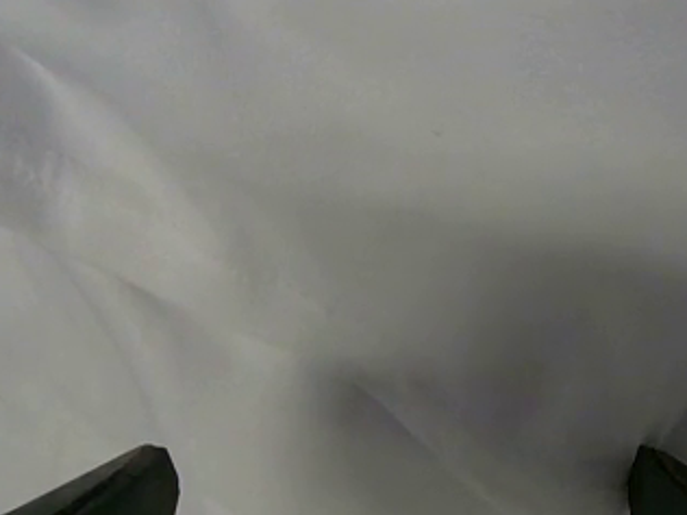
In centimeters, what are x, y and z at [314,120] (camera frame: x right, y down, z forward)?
(-0.5, -2.6, 16.8)

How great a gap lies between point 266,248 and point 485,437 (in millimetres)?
61

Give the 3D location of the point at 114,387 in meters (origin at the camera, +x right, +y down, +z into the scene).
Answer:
(-0.059, 0.034, 0.224)

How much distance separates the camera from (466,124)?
0.500ft

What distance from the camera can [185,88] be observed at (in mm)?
181

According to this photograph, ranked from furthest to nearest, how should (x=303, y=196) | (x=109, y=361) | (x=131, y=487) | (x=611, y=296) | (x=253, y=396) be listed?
(x=109, y=361), (x=253, y=396), (x=303, y=196), (x=611, y=296), (x=131, y=487)

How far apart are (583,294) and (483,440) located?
40 millimetres

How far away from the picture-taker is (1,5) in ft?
0.654

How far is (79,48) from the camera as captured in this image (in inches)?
7.57

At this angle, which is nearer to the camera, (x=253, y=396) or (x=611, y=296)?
(x=611, y=296)

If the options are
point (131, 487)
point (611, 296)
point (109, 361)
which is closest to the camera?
point (131, 487)

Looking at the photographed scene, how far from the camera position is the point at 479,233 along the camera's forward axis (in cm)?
15.8

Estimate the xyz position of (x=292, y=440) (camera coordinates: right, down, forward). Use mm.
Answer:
(-12, 43, 199)

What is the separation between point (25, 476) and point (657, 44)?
0.216m

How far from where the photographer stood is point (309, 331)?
185 mm

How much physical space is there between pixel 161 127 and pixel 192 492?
0.095m

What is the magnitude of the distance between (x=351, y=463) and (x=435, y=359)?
38mm

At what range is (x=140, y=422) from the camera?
22.4 centimetres

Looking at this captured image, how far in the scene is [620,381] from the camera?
152 mm

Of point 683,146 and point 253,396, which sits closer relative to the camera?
point 683,146

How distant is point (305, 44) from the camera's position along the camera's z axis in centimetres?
16.4

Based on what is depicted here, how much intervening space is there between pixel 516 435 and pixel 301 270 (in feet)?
0.185

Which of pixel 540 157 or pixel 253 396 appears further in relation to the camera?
pixel 253 396
